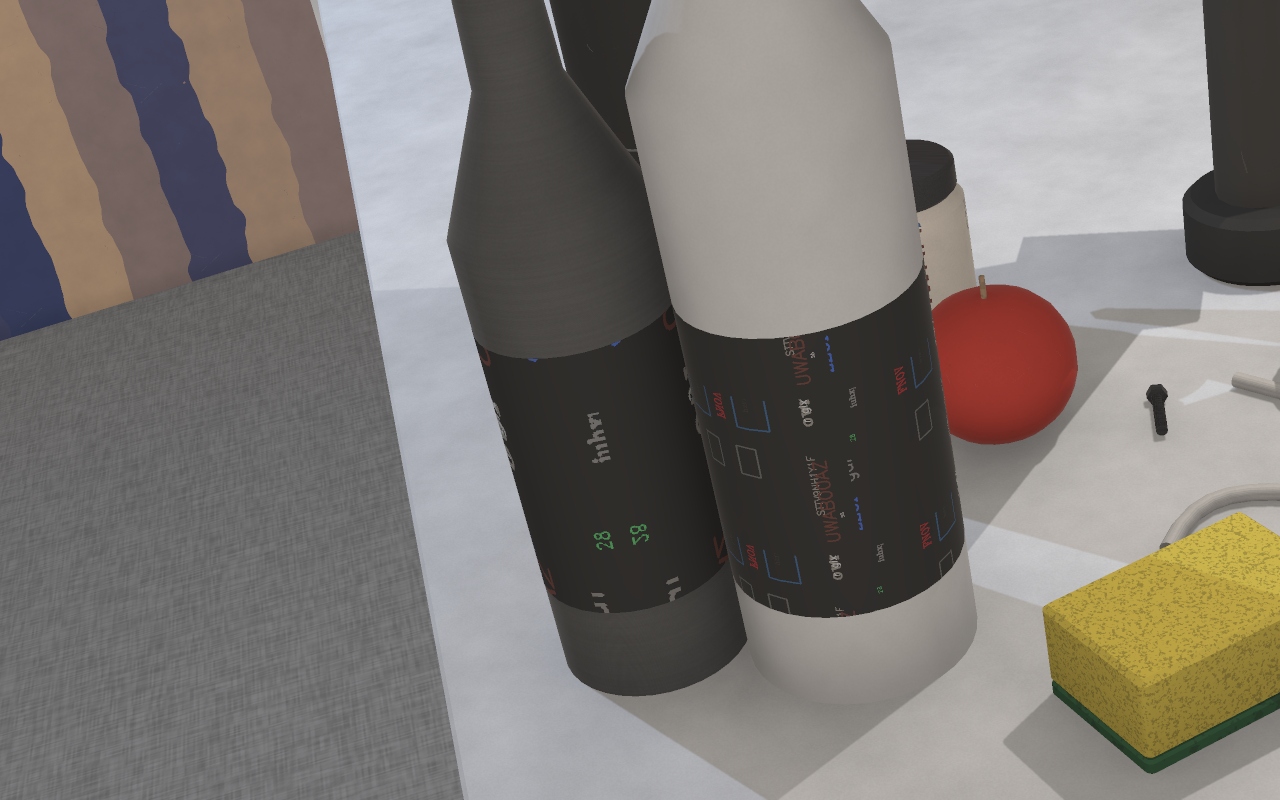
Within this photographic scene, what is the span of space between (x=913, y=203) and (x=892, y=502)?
103 mm

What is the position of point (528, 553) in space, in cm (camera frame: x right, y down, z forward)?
(-4.8, 6.7, 83.4)

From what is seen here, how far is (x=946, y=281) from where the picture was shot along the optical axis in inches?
34.50

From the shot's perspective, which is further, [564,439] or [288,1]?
[288,1]

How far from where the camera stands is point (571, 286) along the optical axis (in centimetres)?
64.6

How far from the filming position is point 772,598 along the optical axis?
0.692 metres

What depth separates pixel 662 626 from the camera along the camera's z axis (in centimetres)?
71.6

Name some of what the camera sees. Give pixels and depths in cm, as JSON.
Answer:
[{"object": "bolt", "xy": [1157, 402], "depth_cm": 82.2}]

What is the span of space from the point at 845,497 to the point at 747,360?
0.202 ft

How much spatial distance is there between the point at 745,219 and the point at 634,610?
0.572 ft

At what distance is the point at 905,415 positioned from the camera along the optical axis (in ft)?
2.141

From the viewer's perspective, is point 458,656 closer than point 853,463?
No

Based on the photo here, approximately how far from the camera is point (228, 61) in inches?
133.59

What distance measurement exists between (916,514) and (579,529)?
0.399ft

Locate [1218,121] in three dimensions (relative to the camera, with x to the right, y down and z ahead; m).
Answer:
(0.267, -0.128, 0.886)

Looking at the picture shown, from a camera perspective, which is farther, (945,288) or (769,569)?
(945,288)

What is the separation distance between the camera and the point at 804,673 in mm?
703

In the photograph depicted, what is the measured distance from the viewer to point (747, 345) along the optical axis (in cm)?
63.3
